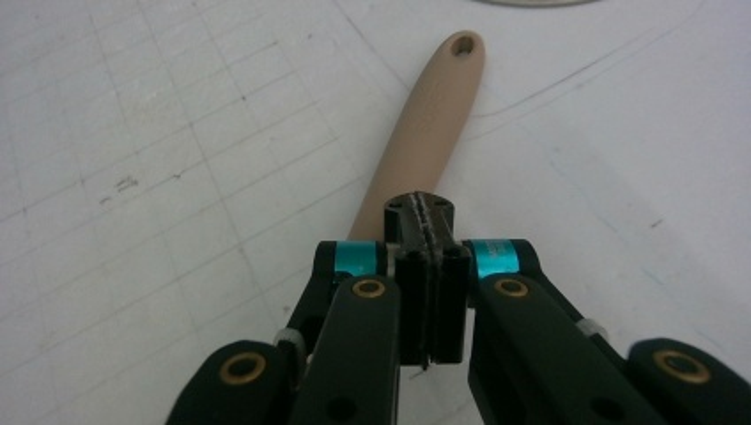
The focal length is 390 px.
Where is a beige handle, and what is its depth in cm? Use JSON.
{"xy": [429, 128], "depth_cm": 13.0}
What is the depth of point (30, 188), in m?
0.15
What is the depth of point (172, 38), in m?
0.17
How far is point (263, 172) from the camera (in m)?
0.14
